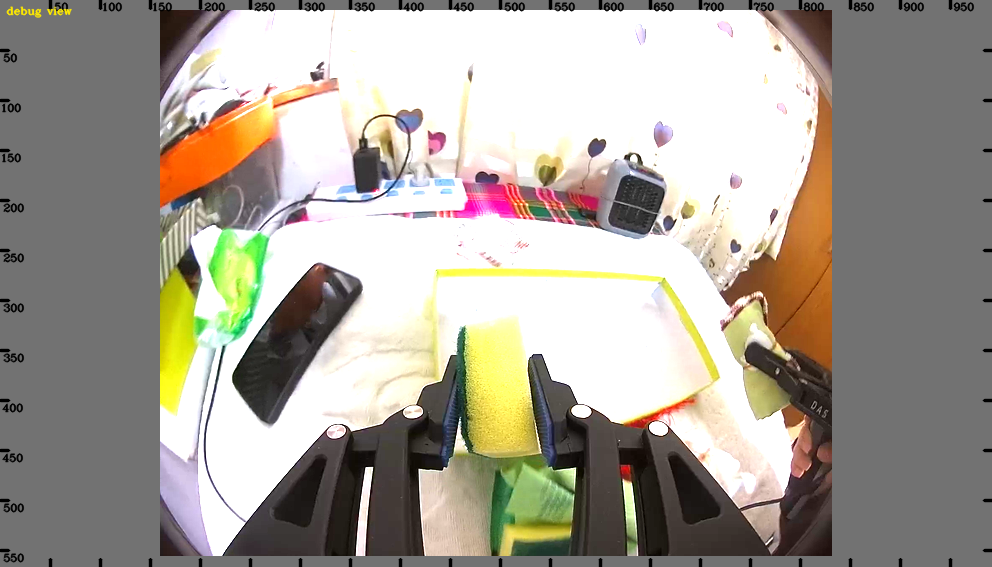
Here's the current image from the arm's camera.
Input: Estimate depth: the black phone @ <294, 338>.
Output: Somewhere near 0.170 metres.
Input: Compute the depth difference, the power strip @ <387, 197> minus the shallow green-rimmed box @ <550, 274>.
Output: 0.094 metres, approximately.
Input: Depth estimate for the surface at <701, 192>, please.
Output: It's about 0.499 metres away.
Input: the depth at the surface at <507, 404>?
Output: Maybe 0.082 metres.
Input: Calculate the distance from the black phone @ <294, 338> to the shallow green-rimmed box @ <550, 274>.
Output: Best guess: 0.244 metres.
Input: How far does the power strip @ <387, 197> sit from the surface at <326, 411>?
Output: Around 0.302 metres, point to point.
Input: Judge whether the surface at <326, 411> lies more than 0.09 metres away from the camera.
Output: yes
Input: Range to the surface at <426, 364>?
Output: Approximately 0.197 metres.
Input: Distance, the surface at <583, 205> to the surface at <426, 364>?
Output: About 0.440 metres, straight-line.
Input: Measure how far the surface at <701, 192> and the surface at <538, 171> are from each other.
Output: Around 0.485 metres.
